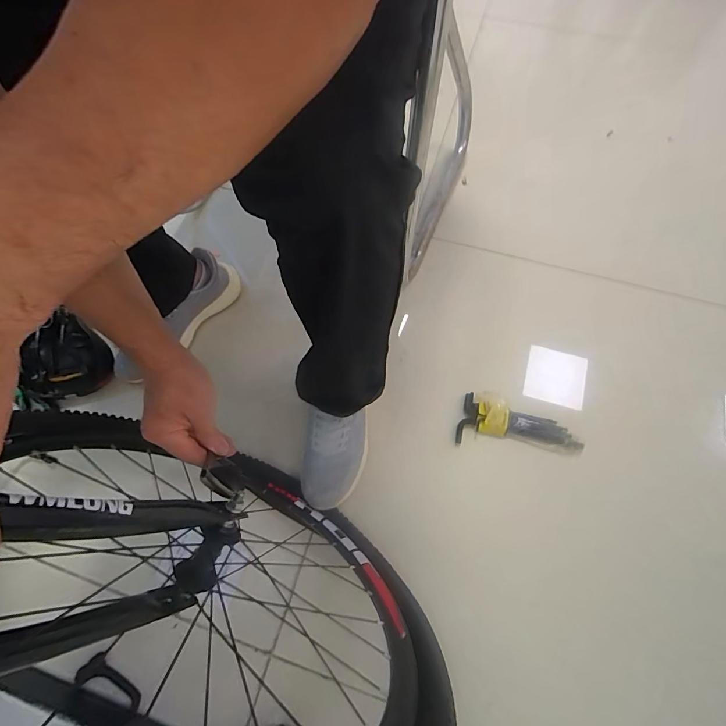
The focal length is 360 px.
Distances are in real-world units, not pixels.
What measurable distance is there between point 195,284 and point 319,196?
492 mm

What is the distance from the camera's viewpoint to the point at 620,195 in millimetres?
1721

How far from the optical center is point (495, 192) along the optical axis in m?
2.28

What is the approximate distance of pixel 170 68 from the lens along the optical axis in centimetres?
13.9

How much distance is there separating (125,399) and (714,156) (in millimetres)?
1857

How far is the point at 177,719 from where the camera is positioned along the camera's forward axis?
52.0cm

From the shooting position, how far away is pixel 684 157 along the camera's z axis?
134.4 cm

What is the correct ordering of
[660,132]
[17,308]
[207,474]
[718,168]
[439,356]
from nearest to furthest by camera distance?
[17,308], [207,474], [439,356], [718,168], [660,132]

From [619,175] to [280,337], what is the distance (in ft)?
6.24

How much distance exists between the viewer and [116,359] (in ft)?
2.19

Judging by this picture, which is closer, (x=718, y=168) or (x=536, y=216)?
(x=718, y=168)

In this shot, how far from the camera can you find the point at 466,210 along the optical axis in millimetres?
2417

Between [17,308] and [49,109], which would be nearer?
[49,109]

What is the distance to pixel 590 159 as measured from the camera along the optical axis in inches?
73.74

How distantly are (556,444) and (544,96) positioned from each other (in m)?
2.21

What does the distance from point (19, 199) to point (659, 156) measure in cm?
206.1

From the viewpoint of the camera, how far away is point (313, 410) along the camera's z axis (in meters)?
0.56

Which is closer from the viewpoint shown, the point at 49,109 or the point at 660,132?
the point at 49,109

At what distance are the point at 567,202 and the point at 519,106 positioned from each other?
58.8 cm

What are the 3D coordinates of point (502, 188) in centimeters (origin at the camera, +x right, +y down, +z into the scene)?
(86.3, -107.9, 225.4)

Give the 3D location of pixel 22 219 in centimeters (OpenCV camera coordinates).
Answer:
(-13.0, -5.5, 13.9)

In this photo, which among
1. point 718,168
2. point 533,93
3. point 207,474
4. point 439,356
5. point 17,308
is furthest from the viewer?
point 533,93

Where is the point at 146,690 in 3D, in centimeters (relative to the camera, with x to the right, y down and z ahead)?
(-30.9, 46.6, 51.9)
